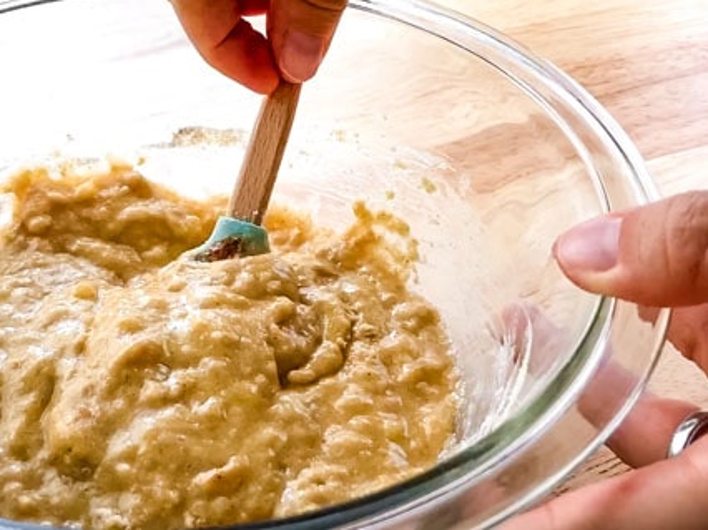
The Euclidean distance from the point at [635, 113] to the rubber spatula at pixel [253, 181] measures 22 centimetres.
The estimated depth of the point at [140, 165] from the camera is 70 centimetres.
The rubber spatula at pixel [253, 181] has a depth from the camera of 62 centimetres.
